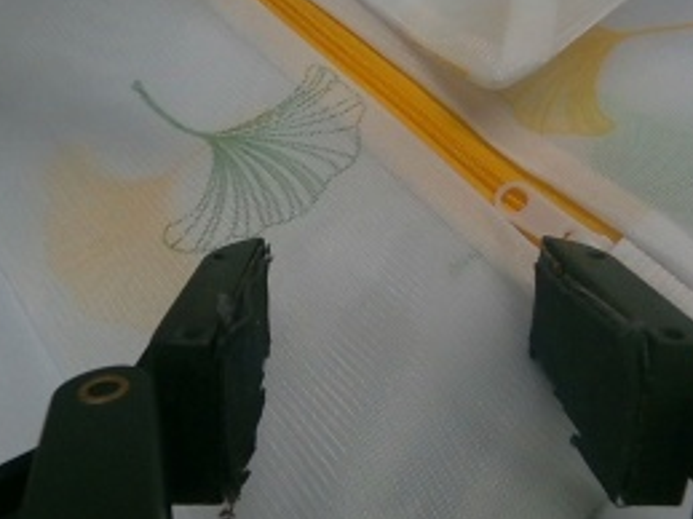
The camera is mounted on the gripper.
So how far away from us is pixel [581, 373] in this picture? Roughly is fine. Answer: Its depth is about 8 cm.
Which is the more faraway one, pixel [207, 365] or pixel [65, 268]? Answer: Pixel [65, 268], it's more distant.
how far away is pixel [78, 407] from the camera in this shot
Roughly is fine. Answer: Somewhere near 6 cm.
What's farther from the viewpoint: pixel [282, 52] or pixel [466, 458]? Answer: Looks like pixel [282, 52].
